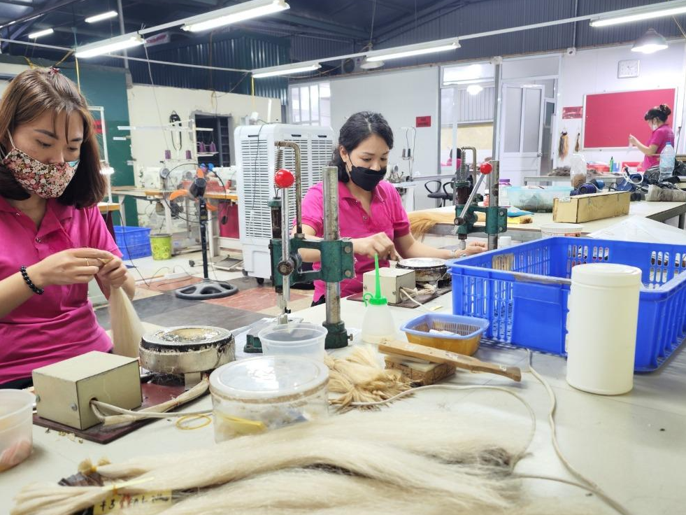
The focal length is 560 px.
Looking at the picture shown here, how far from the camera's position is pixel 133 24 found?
13.4 meters

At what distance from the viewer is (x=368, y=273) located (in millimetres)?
2218

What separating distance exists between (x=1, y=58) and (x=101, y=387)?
34.8 feet

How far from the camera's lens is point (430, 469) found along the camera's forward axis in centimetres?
84

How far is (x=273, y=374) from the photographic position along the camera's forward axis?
109cm

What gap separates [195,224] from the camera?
899cm

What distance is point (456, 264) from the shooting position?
1.74m

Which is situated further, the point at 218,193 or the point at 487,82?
the point at 487,82

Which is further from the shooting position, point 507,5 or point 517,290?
point 507,5

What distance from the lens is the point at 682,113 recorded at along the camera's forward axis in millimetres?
9894

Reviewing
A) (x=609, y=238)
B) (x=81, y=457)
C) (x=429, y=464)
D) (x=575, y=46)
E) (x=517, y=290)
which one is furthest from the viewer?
(x=575, y=46)

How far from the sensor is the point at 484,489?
819mm

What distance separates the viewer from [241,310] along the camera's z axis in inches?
210

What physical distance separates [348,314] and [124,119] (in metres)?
10.4

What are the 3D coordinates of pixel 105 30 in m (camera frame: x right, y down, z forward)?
(-5.41, -5.16, 13.18)

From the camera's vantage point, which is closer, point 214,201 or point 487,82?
point 214,201

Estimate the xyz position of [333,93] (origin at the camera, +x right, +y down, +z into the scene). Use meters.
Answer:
(-0.24, -3.99, 13.99)

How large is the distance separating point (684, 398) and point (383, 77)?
1266 cm

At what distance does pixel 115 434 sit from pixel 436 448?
2.10 ft

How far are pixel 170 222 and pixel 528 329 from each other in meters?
7.16

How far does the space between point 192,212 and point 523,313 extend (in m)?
7.69

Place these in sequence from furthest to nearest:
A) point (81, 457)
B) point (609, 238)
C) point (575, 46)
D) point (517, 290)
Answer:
point (575, 46), point (609, 238), point (517, 290), point (81, 457)

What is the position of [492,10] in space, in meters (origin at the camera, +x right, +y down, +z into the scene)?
(3.12, -5.12, 11.99)
